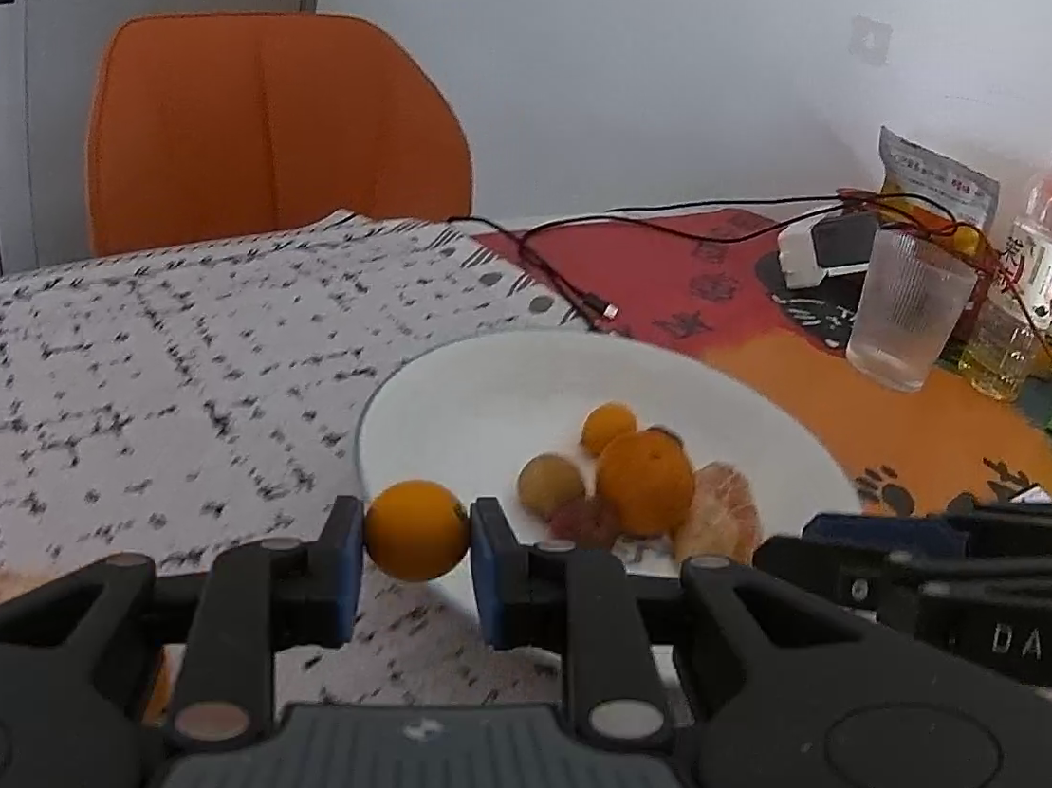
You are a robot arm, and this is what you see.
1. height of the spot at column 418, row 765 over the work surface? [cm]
13.4 centimetres
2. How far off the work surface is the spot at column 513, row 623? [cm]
11.1 centimetres
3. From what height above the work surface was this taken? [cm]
19.2 centimetres
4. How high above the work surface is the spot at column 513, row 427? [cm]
1.5 centimetres
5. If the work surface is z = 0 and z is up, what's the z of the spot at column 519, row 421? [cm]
1.6 centimetres
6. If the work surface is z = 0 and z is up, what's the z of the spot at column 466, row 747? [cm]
13.4 centimetres
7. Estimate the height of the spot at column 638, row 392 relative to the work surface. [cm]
2.6 centimetres
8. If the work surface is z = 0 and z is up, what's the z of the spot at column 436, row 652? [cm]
0.0 centimetres
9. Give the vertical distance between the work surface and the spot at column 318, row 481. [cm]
0.0 centimetres
